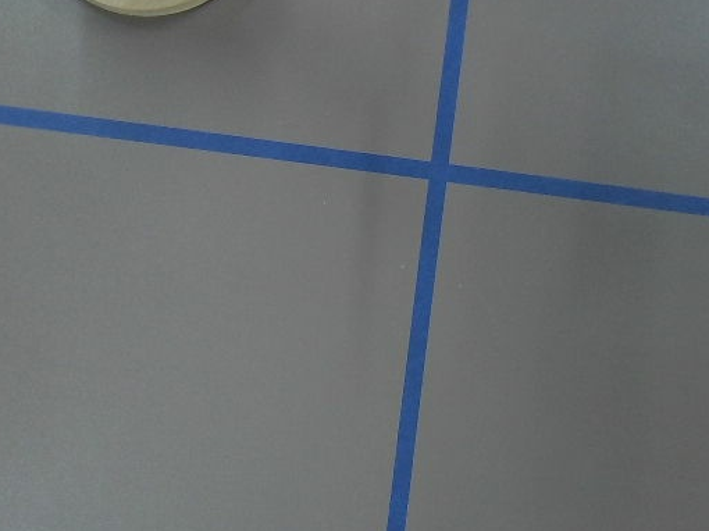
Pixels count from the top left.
Query: Estimate how far from the lens point (647, 469) is. (in cm) Tell me briefly.
Result: Point (647, 469) is at a depth of 34.6 centimeters.
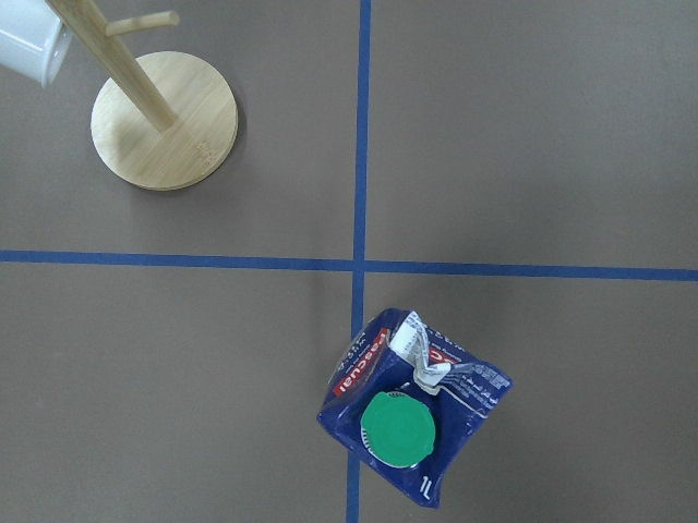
Query: Estimate how far from the lens point (184, 191) is. (in cm) Tell me briefly.
Result: Point (184, 191) is at a depth of 44.1 centimeters.
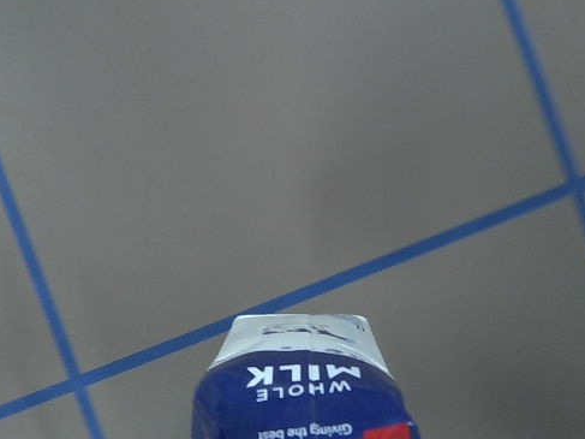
Query: Estimate how far from the lens point (117, 108) is. (in cm) Tell me briefly.
Result: Point (117, 108) is at a depth of 39.7 centimeters.
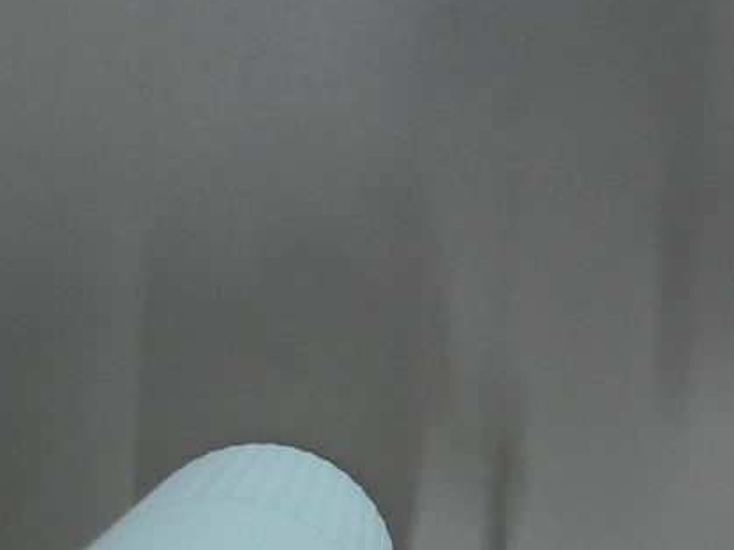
Query: Estimate how far from the lens point (316, 274) is. (in cm) Tell me briefly.
Result: Point (316, 274) is at a depth of 23.3 centimeters.
